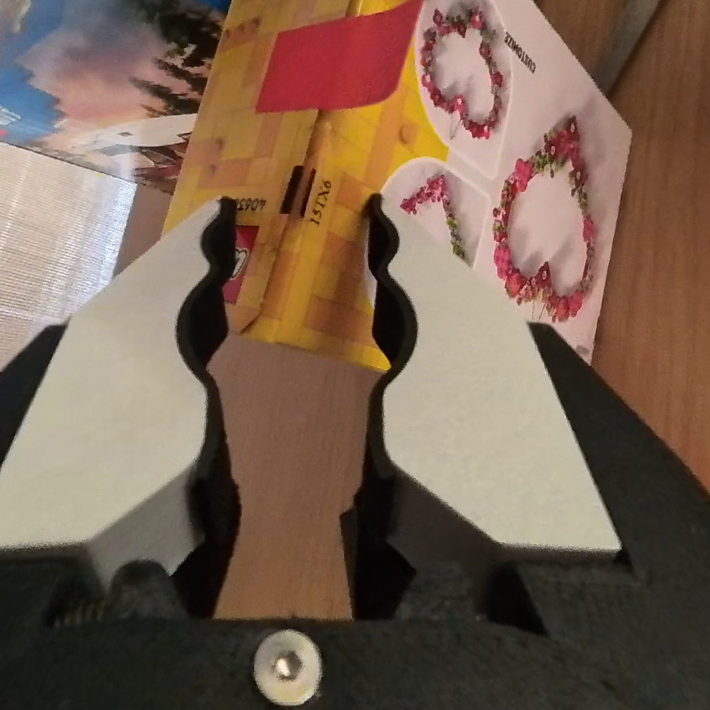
what depth is the spot at column 318, row 220 at
A rough figure will do.
approx. 0.14 m
I'm trying to figure out if the spot at column 99, row 85 or the yellow box near column 288, row 163 is closer to the camera. Which?
the yellow box near column 288, row 163
The spot at column 4, row 502 and the spot at column 310, row 250: which is further from the camera?
the spot at column 310, row 250
How far away does the spot at column 245, row 593 sit from the point where this was shot? A rough figure will do.
approx. 0.39 m
Could you figure out which of the spot at column 282, row 242 and the spot at column 583, row 598 is farther away?
the spot at column 282, row 242
